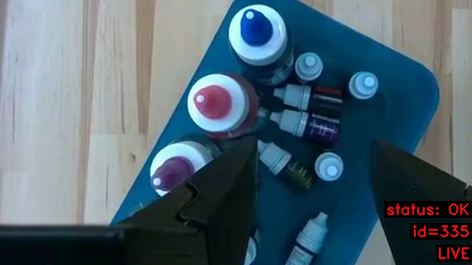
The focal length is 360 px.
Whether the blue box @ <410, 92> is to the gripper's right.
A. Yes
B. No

A. Yes

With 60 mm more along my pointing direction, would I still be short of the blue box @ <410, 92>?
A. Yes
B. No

A. Yes

